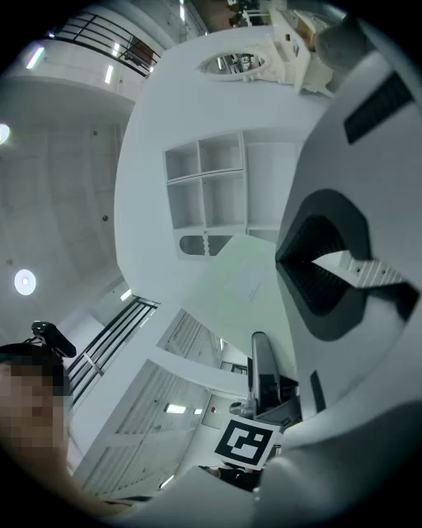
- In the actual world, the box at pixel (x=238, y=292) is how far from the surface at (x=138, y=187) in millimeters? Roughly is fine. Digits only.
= 1702
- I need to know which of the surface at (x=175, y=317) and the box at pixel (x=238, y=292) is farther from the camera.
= surface at (x=175, y=317)
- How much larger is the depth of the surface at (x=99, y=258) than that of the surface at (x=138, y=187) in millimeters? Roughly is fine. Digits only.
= 1993
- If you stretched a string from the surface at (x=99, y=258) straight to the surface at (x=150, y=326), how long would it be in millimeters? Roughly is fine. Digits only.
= 3240
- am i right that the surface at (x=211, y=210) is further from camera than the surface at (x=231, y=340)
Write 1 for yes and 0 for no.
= 1
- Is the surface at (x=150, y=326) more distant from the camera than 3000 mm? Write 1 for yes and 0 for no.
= 0
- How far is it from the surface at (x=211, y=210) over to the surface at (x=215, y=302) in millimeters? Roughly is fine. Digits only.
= 987
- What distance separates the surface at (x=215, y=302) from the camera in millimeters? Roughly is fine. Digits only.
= 232
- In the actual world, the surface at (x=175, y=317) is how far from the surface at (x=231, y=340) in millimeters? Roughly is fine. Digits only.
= 2038
